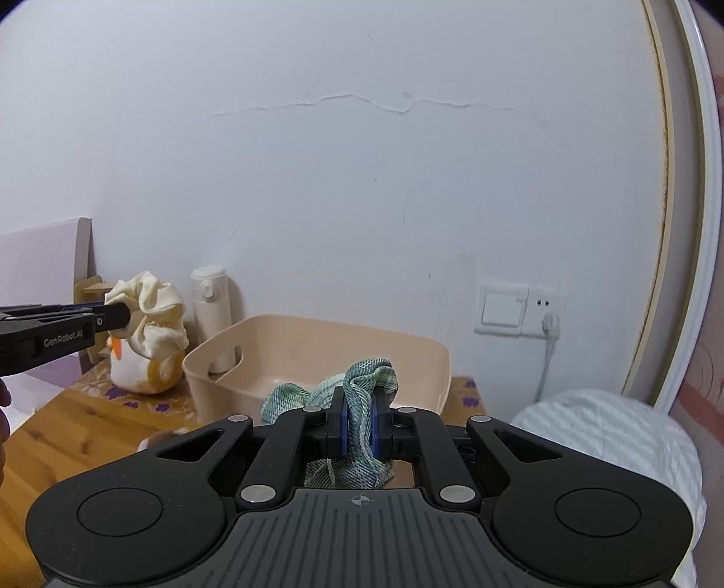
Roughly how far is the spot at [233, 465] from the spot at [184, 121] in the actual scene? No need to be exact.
63 cm.
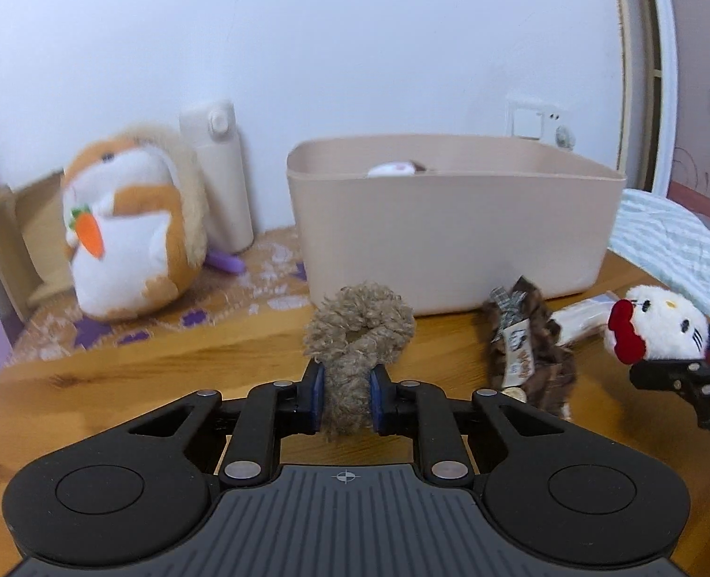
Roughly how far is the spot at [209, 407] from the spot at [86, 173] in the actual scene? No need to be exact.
27 cm.
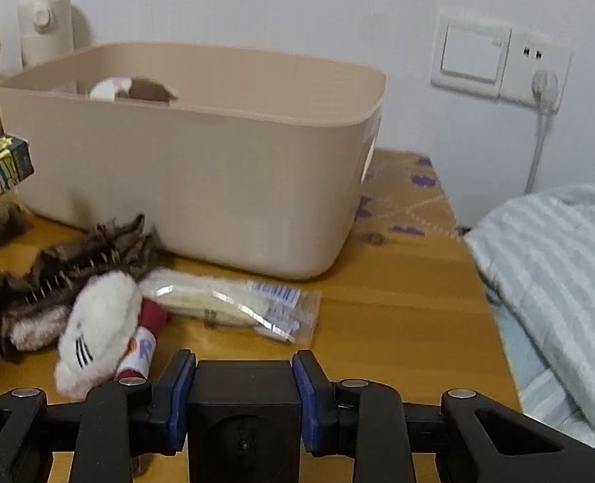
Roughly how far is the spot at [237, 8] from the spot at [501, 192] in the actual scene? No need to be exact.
40 cm.
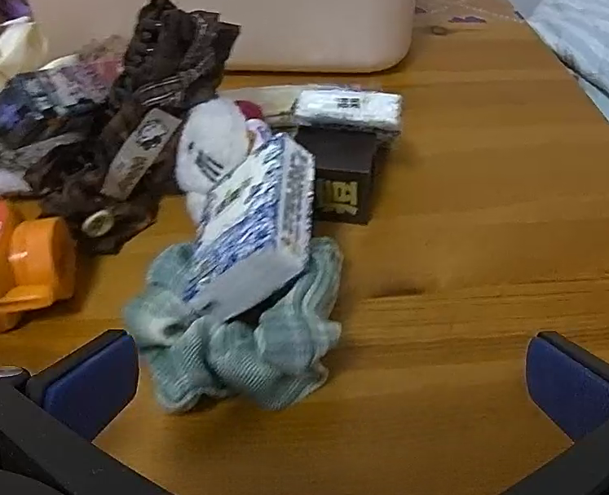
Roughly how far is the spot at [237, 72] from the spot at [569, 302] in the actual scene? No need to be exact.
27 cm.
